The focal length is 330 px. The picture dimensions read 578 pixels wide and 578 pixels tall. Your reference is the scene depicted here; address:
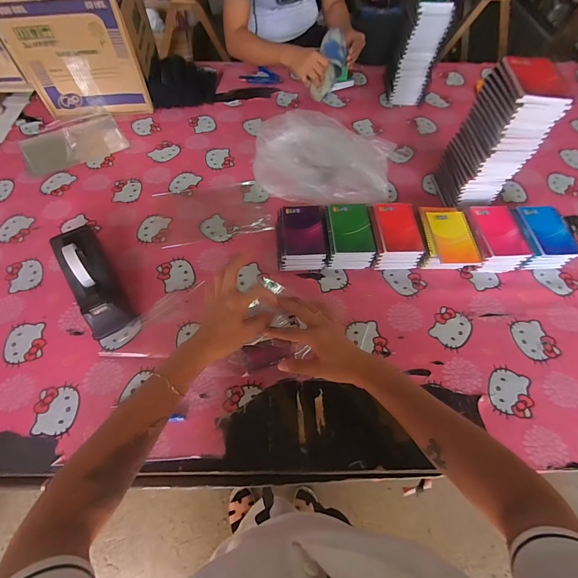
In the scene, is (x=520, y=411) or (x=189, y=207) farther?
(x=189, y=207)

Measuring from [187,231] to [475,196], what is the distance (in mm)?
663

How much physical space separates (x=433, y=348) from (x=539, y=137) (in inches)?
17.30

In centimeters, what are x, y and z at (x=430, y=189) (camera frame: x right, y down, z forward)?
(35.6, -25.2, 85.5)

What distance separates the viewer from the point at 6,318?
626mm

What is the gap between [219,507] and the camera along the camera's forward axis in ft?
4.041

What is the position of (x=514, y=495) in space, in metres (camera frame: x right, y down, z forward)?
(0.234, 0.215, 0.363)

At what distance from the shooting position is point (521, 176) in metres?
0.946

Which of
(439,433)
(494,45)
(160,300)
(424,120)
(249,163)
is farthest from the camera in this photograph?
(494,45)

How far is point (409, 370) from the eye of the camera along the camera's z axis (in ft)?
2.036

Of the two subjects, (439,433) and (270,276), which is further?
(270,276)

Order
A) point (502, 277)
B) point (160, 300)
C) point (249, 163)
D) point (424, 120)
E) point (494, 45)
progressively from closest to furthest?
point (160, 300) → point (502, 277) → point (249, 163) → point (424, 120) → point (494, 45)

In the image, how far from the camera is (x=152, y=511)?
3.978 ft

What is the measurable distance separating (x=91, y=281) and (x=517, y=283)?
0.850m

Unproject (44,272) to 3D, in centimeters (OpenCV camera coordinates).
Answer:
(-51.9, -3.5, 67.9)

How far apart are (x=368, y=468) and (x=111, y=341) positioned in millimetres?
499

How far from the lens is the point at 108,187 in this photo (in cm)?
81.8

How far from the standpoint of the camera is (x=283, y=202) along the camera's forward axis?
0.799m

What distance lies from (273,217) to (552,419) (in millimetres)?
648

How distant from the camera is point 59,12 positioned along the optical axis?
74.6 cm

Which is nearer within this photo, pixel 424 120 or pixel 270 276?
pixel 270 276

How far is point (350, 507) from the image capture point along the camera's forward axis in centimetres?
129.9

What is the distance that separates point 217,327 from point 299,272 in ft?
1.065
